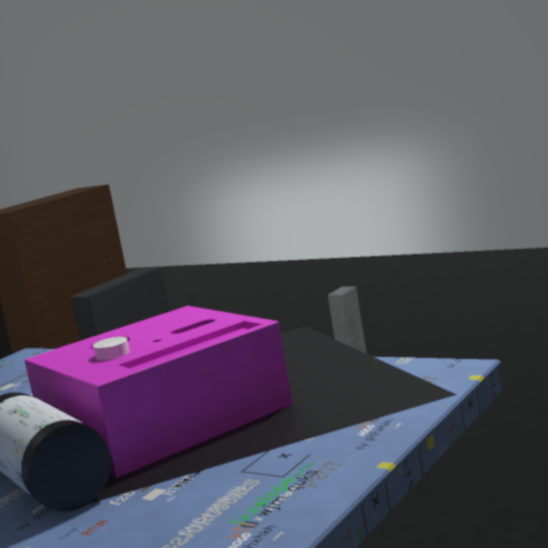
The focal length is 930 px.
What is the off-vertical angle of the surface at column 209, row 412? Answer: 0°
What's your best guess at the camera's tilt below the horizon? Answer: 12°
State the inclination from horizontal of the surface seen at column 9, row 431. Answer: 44°
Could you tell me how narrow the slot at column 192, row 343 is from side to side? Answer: 3 cm
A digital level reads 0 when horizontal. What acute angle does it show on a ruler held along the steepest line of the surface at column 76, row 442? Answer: 90°
